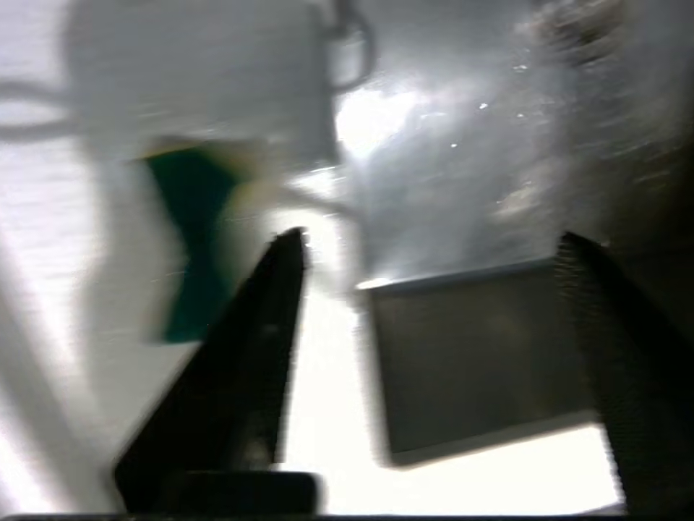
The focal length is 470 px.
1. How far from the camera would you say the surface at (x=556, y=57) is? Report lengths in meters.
roughly 0.420 meters
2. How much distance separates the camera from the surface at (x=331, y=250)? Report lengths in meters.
roughly 0.466 meters
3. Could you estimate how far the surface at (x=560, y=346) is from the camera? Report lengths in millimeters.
roughly 399 millimeters
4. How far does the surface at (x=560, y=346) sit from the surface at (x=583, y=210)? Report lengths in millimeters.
roughly 167 millimeters
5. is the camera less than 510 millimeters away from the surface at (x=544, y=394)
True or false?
true
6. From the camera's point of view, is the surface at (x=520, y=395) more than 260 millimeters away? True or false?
true
